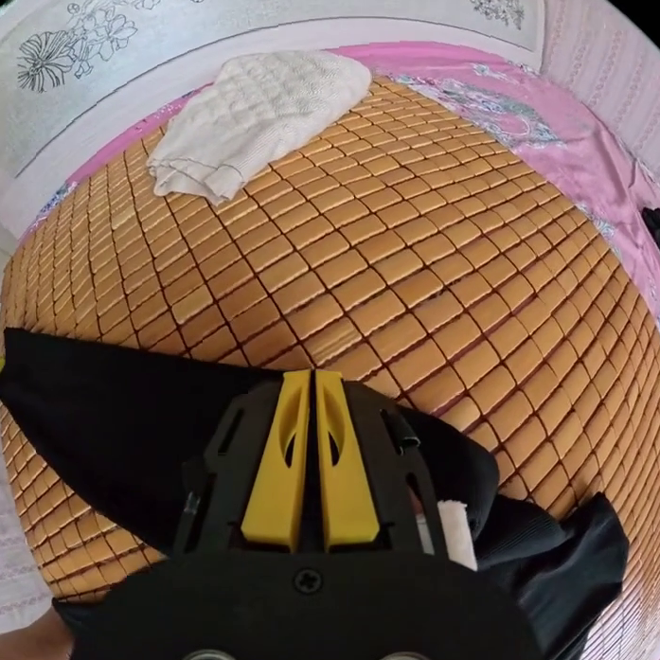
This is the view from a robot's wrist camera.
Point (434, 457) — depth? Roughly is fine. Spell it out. Five inches
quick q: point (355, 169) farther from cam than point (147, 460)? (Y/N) Y
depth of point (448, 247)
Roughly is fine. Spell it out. Eight inches
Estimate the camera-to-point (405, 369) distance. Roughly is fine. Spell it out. Seven inches
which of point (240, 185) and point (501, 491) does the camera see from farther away Point (240, 185)
